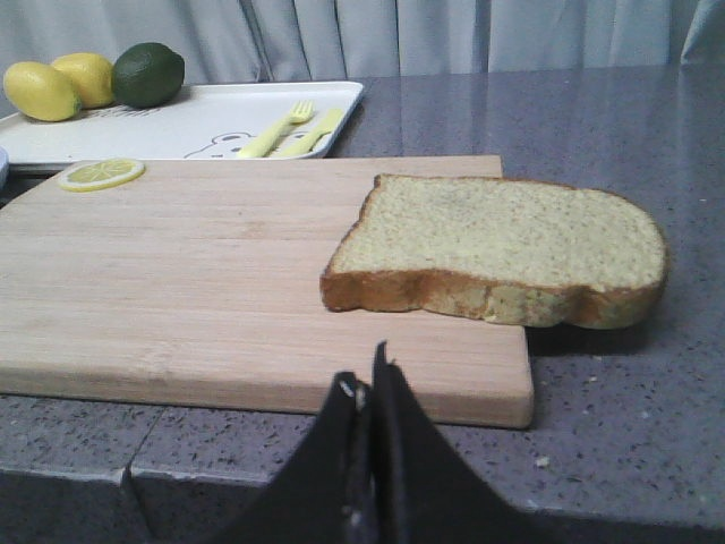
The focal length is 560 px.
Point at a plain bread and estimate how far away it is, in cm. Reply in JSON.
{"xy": [497, 243], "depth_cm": 25.0}
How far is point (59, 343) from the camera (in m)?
0.24
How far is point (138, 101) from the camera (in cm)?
63.4
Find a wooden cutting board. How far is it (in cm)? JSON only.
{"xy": [205, 272], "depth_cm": 28.0}
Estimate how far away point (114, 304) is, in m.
0.26
